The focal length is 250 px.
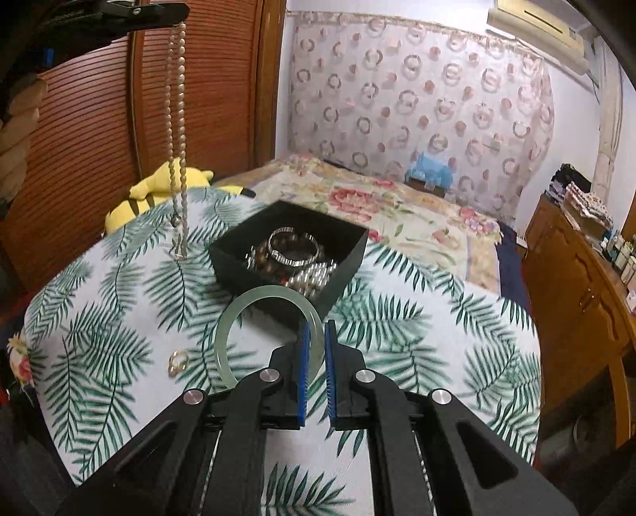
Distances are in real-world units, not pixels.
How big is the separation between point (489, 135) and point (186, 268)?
207.8 centimetres

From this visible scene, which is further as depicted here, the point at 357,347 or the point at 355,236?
the point at 355,236

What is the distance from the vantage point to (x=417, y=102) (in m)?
1.474

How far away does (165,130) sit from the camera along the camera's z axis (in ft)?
2.514

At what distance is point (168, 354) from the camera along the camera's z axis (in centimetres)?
19.5

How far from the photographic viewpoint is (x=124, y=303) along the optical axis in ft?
0.758

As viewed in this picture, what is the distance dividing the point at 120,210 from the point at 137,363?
0.599m

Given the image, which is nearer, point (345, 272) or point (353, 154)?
point (345, 272)

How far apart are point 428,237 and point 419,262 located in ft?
2.282

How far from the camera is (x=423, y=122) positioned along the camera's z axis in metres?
1.553

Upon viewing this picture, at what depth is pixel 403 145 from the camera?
1.737m

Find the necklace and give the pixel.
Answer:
[178, 118]

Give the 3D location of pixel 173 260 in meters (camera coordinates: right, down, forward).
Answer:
(-0.197, -0.011, 0.295)

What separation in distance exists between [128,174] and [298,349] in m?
1.075

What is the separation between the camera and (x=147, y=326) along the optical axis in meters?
0.213

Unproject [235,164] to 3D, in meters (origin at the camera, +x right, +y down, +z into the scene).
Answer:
(-0.457, -0.587, 1.249)

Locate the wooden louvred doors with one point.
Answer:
(80,139)

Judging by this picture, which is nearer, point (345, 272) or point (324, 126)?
point (345, 272)

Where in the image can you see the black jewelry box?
(238,258)

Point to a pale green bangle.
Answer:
(254,305)

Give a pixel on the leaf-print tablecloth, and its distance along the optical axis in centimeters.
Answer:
(417, 317), 25.1 centimeters

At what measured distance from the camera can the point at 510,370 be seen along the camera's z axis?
192mm

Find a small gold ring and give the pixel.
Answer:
(178,361)
